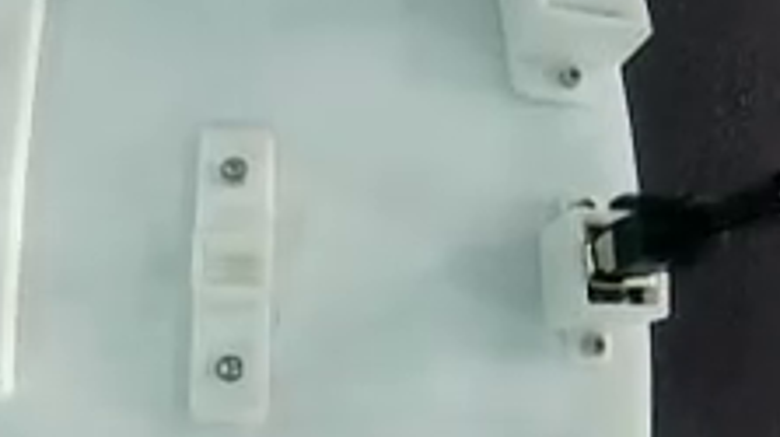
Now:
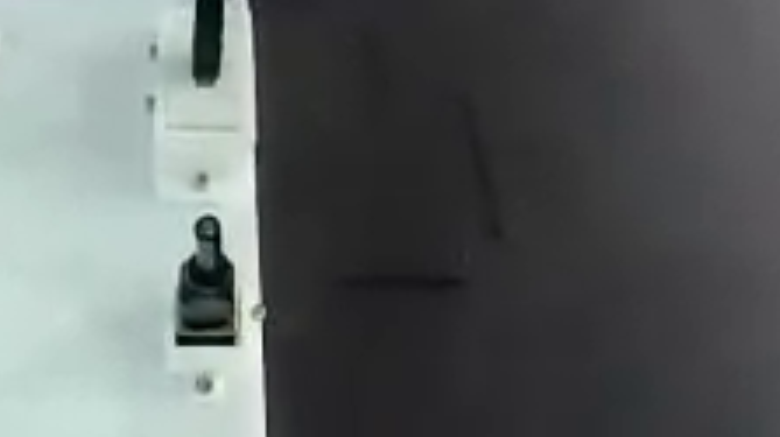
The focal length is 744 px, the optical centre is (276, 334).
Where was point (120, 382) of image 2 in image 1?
[493, 344]
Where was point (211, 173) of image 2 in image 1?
[584, 68]
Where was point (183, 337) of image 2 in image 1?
[596, 284]
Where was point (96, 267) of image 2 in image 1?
[454, 185]
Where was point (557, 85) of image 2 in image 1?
out of view
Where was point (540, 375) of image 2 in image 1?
out of view
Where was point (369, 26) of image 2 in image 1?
out of view
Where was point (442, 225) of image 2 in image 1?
out of view
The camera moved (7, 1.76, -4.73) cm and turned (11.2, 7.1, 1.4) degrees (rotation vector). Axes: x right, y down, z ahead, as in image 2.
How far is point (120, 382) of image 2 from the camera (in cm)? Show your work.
Same point in image 1: (493, 344)
Lens distortion: small
Corrected for the turn = (493, 344) rotated by (-11.2, -7.1, -1.4) degrees = (401, 485)
Shift in x = 401 - 120 = 281 px
Pixels from centre = 401 - 276 = 125 px
Depth = (focal length × move right - pixels from centre × move ahead) / shift = (744 × 7 - 125 × (-4.73)) / 281 = (5208 - (-591.25)) / 281 = 5799.25 / 281 = 20.6 cm
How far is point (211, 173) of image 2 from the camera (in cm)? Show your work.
Same point in image 1: (584, 68)
Lens distortion: too large to triangulate
Depth ≈ 21.7 cm
